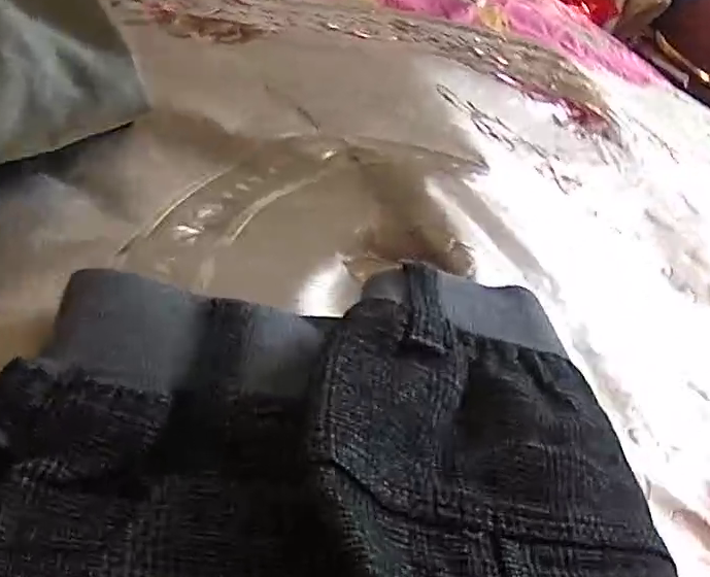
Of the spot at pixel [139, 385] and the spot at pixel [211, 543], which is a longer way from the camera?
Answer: spot at pixel [139, 385]
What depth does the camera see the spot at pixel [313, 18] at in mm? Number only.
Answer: 639
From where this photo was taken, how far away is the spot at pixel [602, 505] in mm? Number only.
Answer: 184
